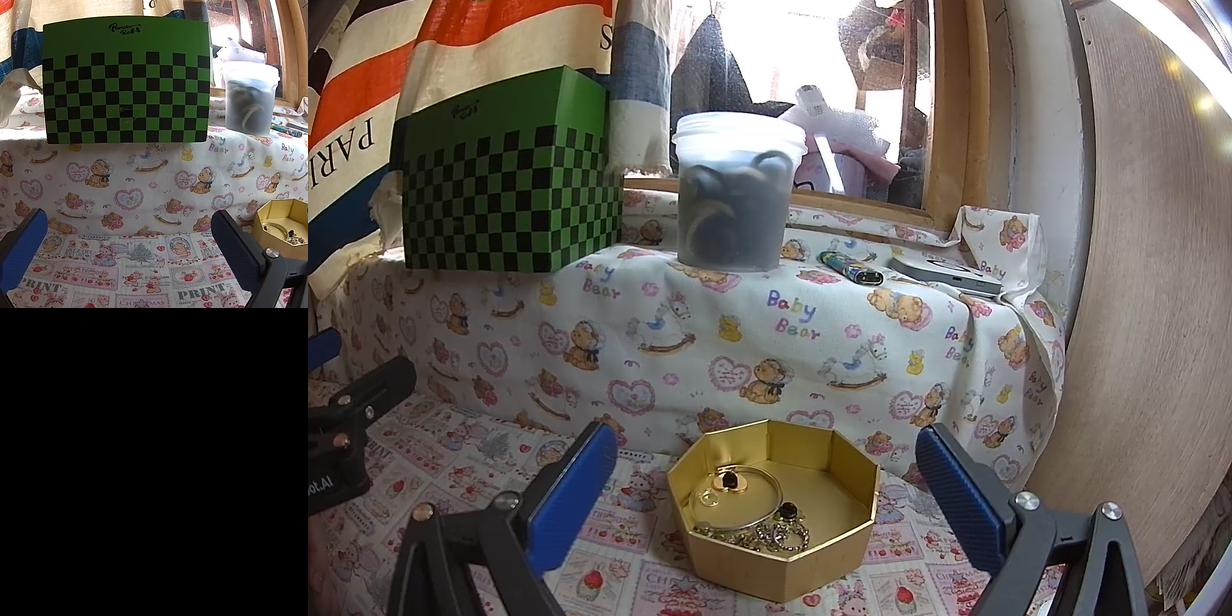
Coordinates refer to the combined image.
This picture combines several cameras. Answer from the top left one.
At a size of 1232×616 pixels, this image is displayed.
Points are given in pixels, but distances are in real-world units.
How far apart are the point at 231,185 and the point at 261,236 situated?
84 millimetres

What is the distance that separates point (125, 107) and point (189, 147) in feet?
0.293

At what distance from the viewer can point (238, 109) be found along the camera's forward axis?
0.256 m

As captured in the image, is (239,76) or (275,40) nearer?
(239,76)

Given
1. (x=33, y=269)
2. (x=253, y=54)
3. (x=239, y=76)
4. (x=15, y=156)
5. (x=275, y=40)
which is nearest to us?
(x=33, y=269)

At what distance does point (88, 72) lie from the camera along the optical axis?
6.45 inches

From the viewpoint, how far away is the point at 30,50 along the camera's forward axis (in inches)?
7.18

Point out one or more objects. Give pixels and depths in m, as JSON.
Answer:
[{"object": "green checkered box", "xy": [125, 85], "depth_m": 0.173}, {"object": "printed tablecloth", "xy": [129, 300], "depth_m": 0.150}]

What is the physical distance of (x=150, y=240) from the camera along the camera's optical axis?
0.244m

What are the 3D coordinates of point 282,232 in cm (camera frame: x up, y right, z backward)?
(-12.0, 20.7, -23.9)

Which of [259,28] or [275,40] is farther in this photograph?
[259,28]

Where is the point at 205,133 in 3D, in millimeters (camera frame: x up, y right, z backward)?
(21, 54, -201)

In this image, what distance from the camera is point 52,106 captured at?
6.66 inches

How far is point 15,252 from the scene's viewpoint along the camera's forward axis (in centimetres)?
6.0

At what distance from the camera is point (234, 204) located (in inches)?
10.23

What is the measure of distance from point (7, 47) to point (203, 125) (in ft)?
0.885

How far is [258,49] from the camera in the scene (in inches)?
30.24

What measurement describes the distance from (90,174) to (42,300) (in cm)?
15.5
